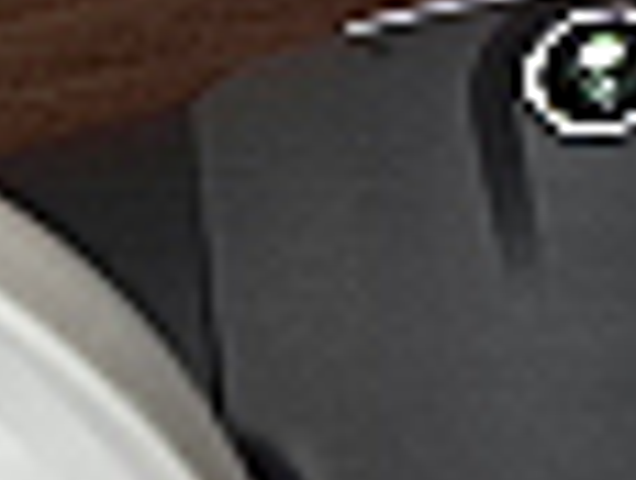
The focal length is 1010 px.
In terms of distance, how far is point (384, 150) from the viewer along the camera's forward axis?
0.47 metres

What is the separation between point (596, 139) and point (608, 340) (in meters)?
0.08

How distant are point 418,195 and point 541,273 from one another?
6.0cm

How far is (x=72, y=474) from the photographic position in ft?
0.41

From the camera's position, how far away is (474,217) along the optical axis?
0.45 meters

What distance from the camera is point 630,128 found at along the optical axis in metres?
0.45

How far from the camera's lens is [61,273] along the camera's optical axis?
12.9 cm

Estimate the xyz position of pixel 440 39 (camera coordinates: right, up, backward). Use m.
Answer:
(0.051, 0.088, -0.480)

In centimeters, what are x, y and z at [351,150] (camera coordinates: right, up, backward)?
(1.3, 4.0, -47.5)

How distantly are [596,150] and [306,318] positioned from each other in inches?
5.25

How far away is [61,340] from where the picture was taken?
110mm

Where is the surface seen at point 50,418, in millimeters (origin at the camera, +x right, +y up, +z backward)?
(-32, -22, -119)

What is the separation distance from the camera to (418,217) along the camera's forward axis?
45.8cm

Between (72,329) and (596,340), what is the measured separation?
13.45 inches

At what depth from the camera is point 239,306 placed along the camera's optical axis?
0.46 meters

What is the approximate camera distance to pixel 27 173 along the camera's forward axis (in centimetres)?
61.1

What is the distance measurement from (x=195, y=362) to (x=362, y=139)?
0.13 m

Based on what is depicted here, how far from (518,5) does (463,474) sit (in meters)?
0.20
